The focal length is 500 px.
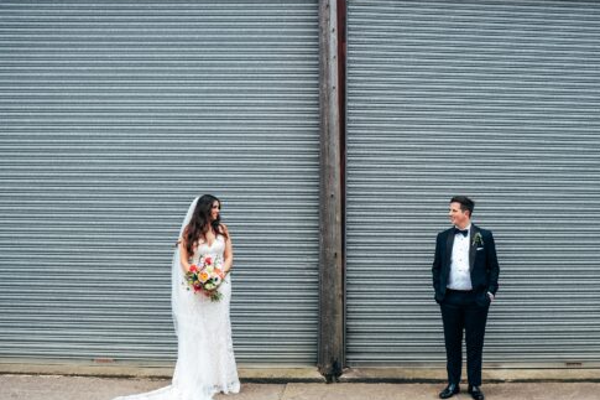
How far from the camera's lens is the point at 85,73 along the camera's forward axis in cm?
632

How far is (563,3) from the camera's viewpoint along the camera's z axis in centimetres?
607

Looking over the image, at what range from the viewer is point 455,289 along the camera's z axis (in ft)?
16.6

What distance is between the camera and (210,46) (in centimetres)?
621

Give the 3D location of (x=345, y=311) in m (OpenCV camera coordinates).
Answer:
(0.56, 1.36, 6.06)

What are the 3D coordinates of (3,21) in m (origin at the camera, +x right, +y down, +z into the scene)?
(-3.73, -2.24, 6.40)

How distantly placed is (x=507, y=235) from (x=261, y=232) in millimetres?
3042

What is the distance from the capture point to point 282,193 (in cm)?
610

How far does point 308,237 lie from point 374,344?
1.54 metres

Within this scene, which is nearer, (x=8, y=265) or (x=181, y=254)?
(x=181, y=254)

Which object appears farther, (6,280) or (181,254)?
(6,280)

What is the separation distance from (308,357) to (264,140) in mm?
2699

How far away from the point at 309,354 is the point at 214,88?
3467 millimetres

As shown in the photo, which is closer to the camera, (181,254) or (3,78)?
(181,254)

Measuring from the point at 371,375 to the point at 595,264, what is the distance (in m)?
3.12

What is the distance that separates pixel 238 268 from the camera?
20.1 ft

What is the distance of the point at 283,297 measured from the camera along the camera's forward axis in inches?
241

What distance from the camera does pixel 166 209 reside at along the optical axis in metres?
6.24

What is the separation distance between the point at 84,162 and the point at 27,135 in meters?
0.80

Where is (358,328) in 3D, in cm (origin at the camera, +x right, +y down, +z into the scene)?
(71, 157, 606)

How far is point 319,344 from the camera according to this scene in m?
5.89
